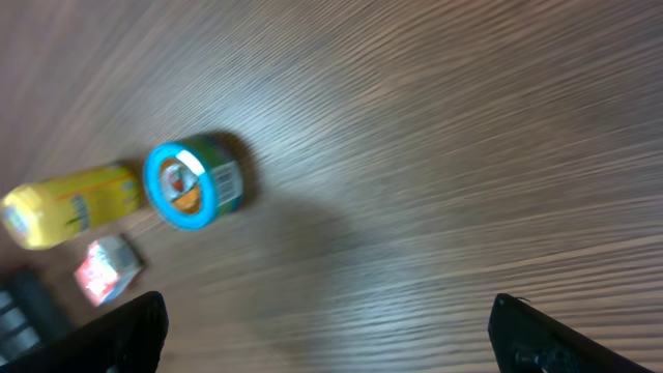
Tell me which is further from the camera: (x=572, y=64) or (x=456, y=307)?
(x=456, y=307)

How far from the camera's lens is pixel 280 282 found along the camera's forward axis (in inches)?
11.57

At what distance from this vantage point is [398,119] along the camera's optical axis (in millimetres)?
205

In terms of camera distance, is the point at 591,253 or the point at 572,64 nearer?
the point at 572,64

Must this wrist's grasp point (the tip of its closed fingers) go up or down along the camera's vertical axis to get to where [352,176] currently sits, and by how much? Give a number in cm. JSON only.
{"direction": "up", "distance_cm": 4.1}

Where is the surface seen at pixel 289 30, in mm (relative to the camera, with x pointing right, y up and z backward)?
(-25, 101, -217)

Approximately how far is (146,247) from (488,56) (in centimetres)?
37.2

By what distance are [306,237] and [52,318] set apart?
1.731ft

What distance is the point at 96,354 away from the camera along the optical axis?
0.221 ft

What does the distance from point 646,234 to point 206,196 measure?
265 millimetres

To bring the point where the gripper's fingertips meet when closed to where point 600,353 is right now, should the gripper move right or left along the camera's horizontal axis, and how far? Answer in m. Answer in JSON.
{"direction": "right", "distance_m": 0.050}

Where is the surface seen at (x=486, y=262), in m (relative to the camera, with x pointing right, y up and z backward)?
(0.098, -0.048, -0.208)

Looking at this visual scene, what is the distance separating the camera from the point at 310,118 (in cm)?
23.1

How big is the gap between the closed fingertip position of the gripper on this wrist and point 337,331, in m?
0.207

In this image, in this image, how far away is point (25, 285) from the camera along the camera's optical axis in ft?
1.730

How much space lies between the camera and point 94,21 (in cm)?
29.5

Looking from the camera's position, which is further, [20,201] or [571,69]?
[20,201]

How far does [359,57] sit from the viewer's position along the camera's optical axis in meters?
0.203

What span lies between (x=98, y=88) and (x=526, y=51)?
1.172 feet

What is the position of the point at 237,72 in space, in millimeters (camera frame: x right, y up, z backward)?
(-66, 83, -245)

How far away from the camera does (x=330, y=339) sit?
0.289 meters

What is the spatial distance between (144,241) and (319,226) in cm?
22.8

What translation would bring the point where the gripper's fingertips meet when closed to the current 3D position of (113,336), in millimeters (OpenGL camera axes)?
(-46, 2, 23)

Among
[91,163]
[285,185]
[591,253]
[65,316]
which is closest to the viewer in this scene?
[591,253]

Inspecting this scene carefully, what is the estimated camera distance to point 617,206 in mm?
169

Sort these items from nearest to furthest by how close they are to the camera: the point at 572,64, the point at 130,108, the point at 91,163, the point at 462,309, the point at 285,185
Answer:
the point at 572,64 → the point at 462,309 → the point at 285,185 → the point at 130,108 → the point at 91,163

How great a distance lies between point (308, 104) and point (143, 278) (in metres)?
0.310
